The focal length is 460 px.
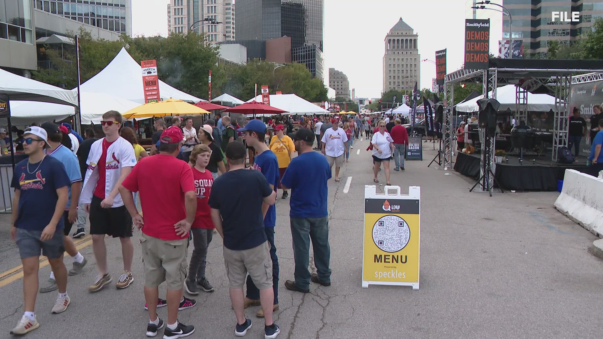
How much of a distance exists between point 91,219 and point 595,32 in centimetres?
3121

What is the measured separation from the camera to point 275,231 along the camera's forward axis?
25.8 feet

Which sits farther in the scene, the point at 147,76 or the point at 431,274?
the point at 147,76

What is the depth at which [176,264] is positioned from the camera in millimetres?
3857

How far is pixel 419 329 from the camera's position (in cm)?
414

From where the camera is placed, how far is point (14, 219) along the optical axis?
4.18 metres

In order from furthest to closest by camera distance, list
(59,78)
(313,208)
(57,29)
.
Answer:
(57,29) > (59,78) > (313,208)

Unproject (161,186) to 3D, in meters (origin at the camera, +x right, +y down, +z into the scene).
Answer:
(-1.16, 0.14, 3.78)

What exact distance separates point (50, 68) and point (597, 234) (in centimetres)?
4475

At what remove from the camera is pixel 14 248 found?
6.89 metres

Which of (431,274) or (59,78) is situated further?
(59,78)

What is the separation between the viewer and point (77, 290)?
5059mm

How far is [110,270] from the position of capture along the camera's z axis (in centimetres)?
573

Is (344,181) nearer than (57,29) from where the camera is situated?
Yes

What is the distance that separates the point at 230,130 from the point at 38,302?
307 inches

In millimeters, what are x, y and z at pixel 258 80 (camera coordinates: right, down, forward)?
(-4847, -10103, 51781)

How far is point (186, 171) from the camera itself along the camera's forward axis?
3.81 metres

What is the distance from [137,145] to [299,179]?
3624 mm

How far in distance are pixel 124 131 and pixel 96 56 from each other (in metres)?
24.2

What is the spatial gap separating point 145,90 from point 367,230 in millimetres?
11126

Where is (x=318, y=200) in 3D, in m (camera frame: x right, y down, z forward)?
(0.18, 0.32, 4.80)

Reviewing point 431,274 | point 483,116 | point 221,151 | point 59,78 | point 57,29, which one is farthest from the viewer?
point 57,29

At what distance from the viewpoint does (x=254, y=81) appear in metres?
51.0
